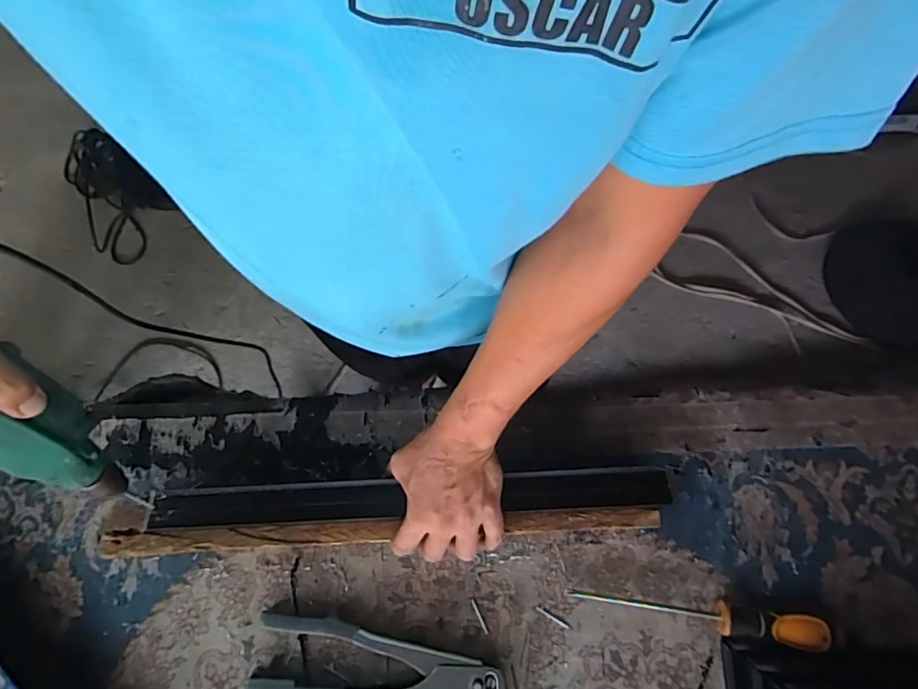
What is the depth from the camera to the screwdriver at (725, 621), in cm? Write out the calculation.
Edge pixels: (567, 590), (831, 641)
True size parallel to the image plane ~ 26.1 cm
Size in pixels = sqrt((831 - 567)**2 + (641 - 590)**2) = 269 px
Focal length ~ 510 px
Depth = focal length * true size / size in pixels = 510 * 26.1 / 269 = 49.5 cm
